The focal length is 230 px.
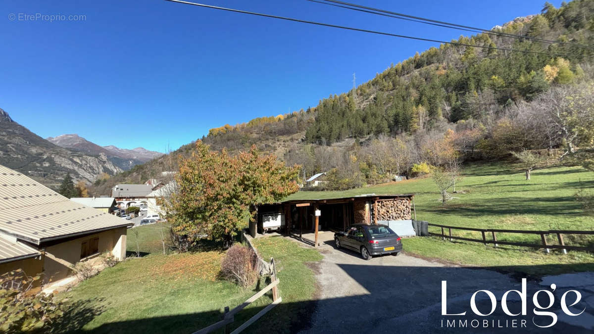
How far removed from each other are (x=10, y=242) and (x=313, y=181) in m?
55.1

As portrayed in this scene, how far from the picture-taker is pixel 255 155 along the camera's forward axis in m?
18.6

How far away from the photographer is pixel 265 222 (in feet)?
69.4

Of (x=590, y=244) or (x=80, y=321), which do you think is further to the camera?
(x=590, y=244)

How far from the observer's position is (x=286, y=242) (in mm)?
16375

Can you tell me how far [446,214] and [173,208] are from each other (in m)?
22.5

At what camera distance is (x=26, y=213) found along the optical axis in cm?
1129

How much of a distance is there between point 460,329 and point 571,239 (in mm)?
10733

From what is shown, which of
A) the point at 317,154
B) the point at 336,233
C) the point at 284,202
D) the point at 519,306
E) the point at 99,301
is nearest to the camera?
the point at 519,306

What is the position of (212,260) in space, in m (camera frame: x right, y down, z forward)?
(-5.46, 6.05, 14.66)

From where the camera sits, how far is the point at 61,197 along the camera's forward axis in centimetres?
1507

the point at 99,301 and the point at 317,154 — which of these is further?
the point at 317,154

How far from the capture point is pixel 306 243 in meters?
15.8

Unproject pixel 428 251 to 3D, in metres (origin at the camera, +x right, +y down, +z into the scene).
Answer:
(6.89, 4.41, 11.89)

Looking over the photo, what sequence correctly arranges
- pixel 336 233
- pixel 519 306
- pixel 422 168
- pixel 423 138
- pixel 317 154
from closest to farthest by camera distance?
pixel 519 306 < pixel 336 233 < pixel 422 168 < pixel 423 138 < pixel 317 154

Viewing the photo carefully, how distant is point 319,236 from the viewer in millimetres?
17891

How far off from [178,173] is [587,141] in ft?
84.3

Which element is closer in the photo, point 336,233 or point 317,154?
point 336,233

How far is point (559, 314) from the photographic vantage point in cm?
533

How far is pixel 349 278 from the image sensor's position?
28.5 ft

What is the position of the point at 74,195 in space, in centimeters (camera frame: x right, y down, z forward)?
(-6867, 873, 7012)

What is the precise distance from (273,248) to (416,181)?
37.5 m

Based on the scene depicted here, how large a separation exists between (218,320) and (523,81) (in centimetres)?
9220
